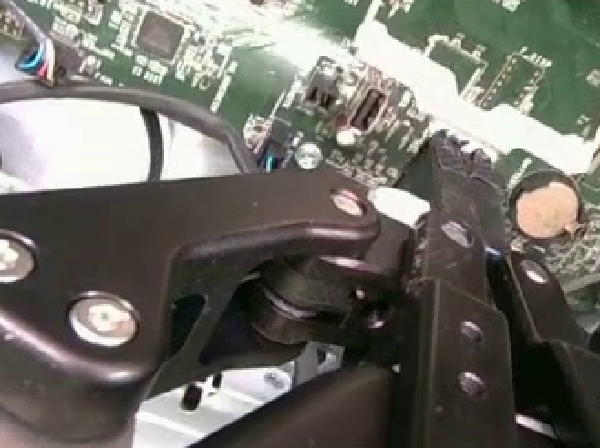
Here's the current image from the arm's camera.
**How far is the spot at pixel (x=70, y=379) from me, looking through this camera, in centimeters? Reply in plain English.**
The spot at pixel (x=70, y=379) lies at roughly 6.7 cm from the camera.

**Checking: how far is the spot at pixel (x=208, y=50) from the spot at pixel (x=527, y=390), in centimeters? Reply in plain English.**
The spot at pixel (x=208, y=50) and the spot at pixel (x=527, y=390) are 13.9 cm apart.

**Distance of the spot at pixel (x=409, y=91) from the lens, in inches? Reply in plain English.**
The camera sees the spot at pixel (x=409, y=91) at a depth of 8.0 in.

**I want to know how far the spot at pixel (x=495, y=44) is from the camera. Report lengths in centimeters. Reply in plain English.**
In camera coordinates, the spot at pixel (x=495, y=44) has a depth of 19.4 cm.

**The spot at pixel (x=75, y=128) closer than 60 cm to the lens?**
yep

